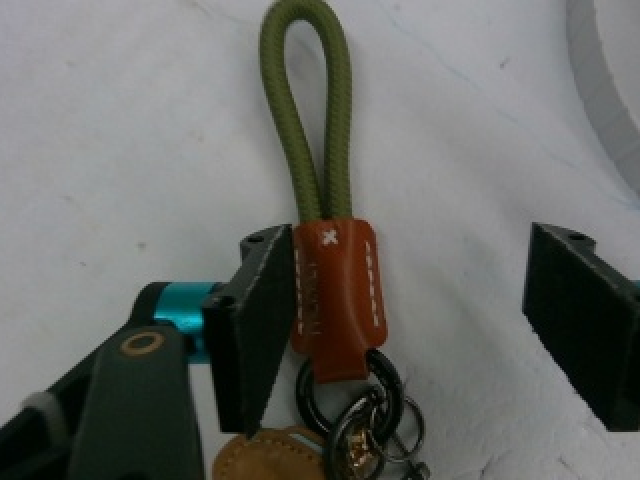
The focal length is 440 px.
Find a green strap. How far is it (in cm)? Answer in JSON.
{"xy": [327, 25], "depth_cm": 12.2}
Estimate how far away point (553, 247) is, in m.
0.081
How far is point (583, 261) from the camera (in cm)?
7.3
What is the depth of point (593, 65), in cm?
12.1
